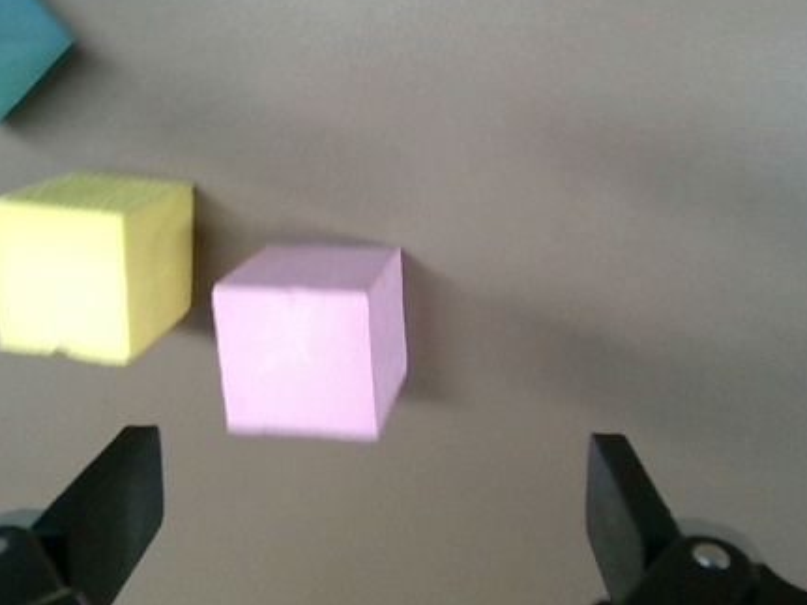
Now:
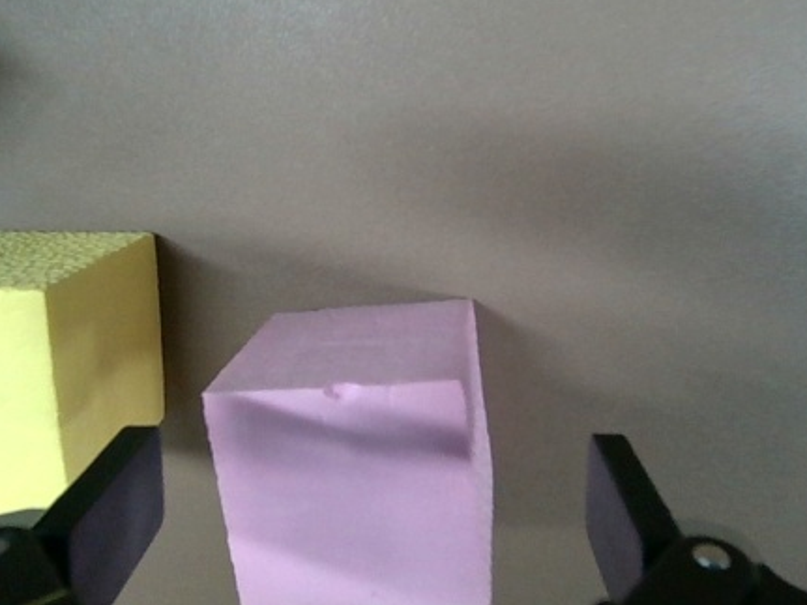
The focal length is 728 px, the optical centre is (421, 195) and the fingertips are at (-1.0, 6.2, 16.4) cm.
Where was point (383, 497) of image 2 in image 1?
[316, 362]
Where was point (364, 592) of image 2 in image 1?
[302, 419]
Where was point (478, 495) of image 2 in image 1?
[372, 365]
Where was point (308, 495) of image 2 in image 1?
[271, 356]
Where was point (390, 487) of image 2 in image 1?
[320, 357]
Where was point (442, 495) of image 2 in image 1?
[351, 364]
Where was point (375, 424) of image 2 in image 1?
[314, 316]
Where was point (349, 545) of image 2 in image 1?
[294, 390]
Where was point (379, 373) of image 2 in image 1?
[321, 285]
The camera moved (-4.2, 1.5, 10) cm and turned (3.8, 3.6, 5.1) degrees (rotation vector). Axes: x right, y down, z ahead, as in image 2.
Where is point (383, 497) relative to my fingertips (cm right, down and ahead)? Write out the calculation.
Match in image 1: (316, 362)
Lens distortion: small
Corrected for the turn = (316, 362) rotated by (-3.8, -3.6, -5.1) degrees = (284, 427)
Shift in x = 284 - 383 = -99 px
Pixels from centre = 284 - 421 = -137 px
Depth = (focal length · move right - pixels from centre · move ahead) / shift = (728 · (-4.2) - (-137) · 10) / (-99) = (-3057.6 - (-1370)) / (-99) = -1687.6 / (-99) = 17.0 cm
Right of the camera = (x - centre x) · depth / focal length = (383 - 421) · 17.0 / 728 = -0.9 cm
Down from the camera = (y - centre y) · depth / focal length = (497 - 195) · 17.0 / 728 = 7.1 cm
Offset = (right, down, depth) - fingertips = (-0.9, 7.1, 17.0) - (-1.0, 6.2, 16.4) = (0.1, 0.9, 0.6) cm
Between the fingers? maybe
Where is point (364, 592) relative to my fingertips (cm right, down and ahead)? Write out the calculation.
Match in image 1: (302, 419)
Lens distortion: small
Corrected for the turn = (302, 419) rotated by (-3.8, -3.6, -5.1) degrees = (275, 488)
Shift in y = 488 - 592 = -104 px
Pixels from centre = 488 - 195 = 293 px
Depth = (focal length · move down - pixels from centre · move ahead) / shift = (728 · 1.5 - 293 · 10) / (-104) = (1092 - 2930) / (-104) = -1838 / (-104) = 17.7 cm
Right of the camera = (x - centre x) · depth / focal length = (364 - 421) · 17.7 / 728 = -1.4 cm
Down from the camera = (y - centre y) · depth / focal length = (592 - 195) · 17.7 / 728 = 9.7 cm
Offset = (right, down, depth) - fingertips = (-1.4, 9.7, 17.7) - (-1.0, 6.2, 16.4) = (-0.4, 3.5, 1.3) cm
Between the fingers? no
